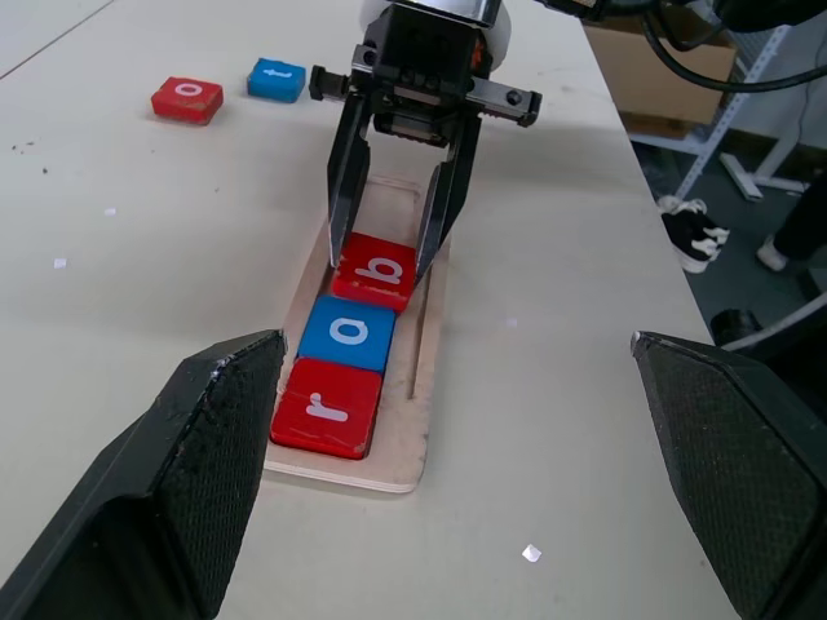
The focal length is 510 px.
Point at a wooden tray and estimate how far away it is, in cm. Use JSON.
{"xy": [392, 468], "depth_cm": 16.5}
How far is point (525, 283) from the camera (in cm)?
24.1
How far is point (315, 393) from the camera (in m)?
0.17
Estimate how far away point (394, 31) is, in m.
0.20
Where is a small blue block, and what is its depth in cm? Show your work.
Position in the image: (345, 332)
Edge pixels: (307, 325), (389, 342)
Size in pixels = sqrt((389 - 307)^2 + (342 - 325)^2) = 84 px
Actual size: about 3.1 cm
Depth = focal length * actual size / size in pixels = 510 * 3.1 / 84 = 18.8 cm
